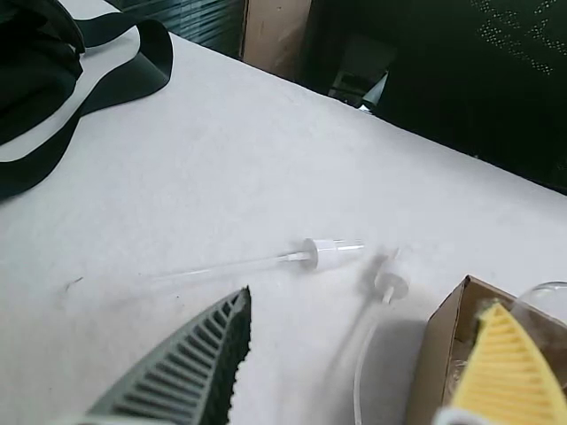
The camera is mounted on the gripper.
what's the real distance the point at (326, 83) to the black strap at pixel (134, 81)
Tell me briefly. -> It comes to 123.9 cm.
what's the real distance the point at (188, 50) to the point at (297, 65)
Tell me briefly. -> It comes to 87.5 cm.
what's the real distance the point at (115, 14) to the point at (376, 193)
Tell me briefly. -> It comes to 31.7 cm.
